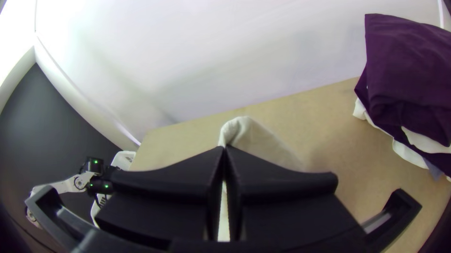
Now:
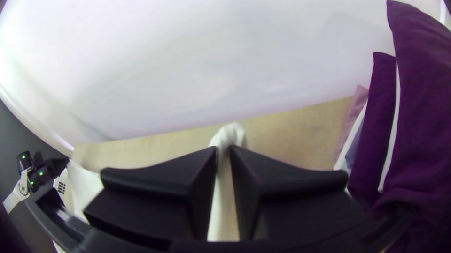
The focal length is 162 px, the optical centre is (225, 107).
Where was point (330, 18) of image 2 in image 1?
[349, 29]
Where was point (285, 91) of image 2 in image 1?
[329, 79]
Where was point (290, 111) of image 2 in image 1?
[332, 84]
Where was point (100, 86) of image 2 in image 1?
[198, 74]
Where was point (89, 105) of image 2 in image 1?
[179, 91]
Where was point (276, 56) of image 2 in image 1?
[322, 55]
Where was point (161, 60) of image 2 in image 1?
[254, 57]
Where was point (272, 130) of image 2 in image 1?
[322, 94]
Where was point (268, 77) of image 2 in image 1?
[318, 68]
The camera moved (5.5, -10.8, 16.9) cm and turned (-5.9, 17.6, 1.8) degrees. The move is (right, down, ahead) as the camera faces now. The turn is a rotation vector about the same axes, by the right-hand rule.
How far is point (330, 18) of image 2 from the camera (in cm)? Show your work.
In image 1: (349, 29)
Lens distortion: too large to triangulate
Depth by eye ≈ 18.2 cm
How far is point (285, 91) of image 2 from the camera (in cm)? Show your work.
In image 1: (329, 79)
Lens distortion: too large to triangulate
Depth by eye ≈ 30.8 cm
